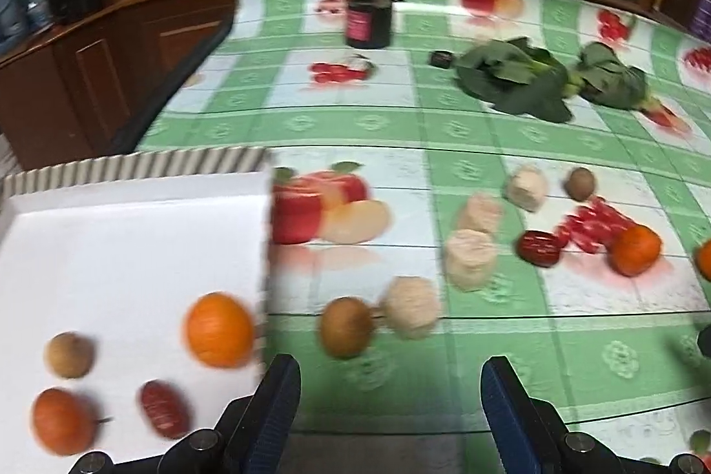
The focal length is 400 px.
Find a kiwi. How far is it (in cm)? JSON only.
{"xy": [346, 327], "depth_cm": 17.1}
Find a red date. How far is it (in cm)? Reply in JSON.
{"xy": [165, 409], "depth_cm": 14.3}
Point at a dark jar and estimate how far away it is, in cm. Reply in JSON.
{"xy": [369, 20], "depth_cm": 37.8}
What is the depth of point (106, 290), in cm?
18.6
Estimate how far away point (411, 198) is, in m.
0.253
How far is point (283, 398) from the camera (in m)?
0.099
